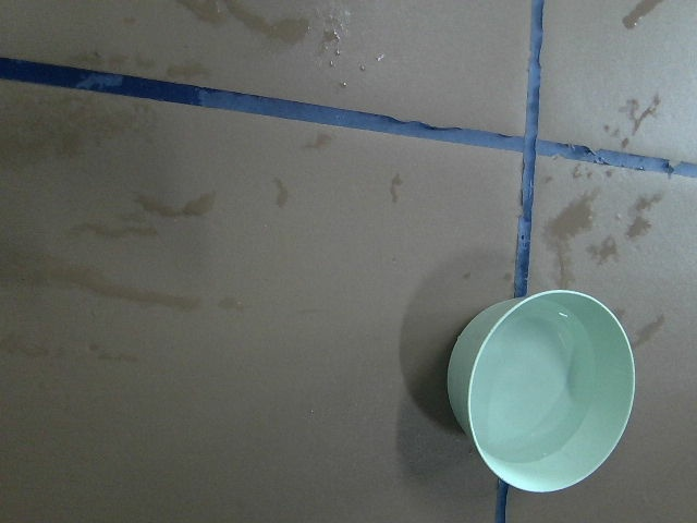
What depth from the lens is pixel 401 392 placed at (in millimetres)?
314

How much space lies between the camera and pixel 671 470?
39.1cm

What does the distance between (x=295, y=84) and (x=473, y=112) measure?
0.114 m

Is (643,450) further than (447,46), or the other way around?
(643,450)

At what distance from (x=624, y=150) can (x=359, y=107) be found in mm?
201

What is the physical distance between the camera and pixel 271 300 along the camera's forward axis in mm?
285

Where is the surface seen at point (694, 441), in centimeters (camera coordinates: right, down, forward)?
(27.3, 14.0, 39.7)

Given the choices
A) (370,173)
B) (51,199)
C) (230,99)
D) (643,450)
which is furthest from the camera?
(643,450)

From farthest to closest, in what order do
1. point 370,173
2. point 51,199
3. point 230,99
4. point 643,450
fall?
point 643,450, point 370,173, point 230,99, point 51,199

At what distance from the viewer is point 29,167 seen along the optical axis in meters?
0.244

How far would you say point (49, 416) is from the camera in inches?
9.93

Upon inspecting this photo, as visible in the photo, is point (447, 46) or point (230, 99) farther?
point (447, 46)

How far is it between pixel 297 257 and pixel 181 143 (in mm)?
87

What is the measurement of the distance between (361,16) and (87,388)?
252mm

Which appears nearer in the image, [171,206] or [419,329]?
[171,206]

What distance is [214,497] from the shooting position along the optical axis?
280 millimetres

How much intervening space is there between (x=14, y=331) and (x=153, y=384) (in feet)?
0.230

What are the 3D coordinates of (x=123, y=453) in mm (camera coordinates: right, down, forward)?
(-118, 99, 264)

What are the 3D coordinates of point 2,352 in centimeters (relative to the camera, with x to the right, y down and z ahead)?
(-16.8, 4.3, 24.4)

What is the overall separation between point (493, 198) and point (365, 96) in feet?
0.347

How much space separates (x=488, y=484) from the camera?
0.338 m

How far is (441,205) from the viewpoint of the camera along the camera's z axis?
12.46 inches

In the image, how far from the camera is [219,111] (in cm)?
27.1
